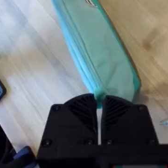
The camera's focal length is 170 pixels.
What is the distance between the camera and the spot at pixel [150, 31]? (in m)
0.276
What is the distance between the camera and the spot at pixel [143, 71]? (in m)
0.283
What is the distance between the camera and the spot at pixel [25, 143]? (in m)
0.397
